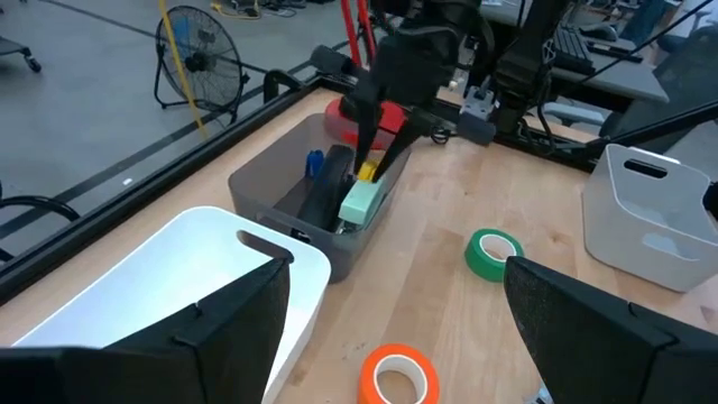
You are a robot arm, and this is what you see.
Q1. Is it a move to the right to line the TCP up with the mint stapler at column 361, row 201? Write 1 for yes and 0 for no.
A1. 0

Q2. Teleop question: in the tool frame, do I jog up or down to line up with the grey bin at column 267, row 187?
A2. down

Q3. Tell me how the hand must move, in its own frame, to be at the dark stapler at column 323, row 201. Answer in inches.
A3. left 2.1, down 2.9, forward 10.8

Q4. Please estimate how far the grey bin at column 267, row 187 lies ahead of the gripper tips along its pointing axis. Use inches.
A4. 11.7

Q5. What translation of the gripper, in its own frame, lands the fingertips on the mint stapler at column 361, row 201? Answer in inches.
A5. left 0.4, down 2.8, forward 10.4

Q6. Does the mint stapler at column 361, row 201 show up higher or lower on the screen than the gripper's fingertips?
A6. higher

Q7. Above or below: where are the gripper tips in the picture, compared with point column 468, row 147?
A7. below

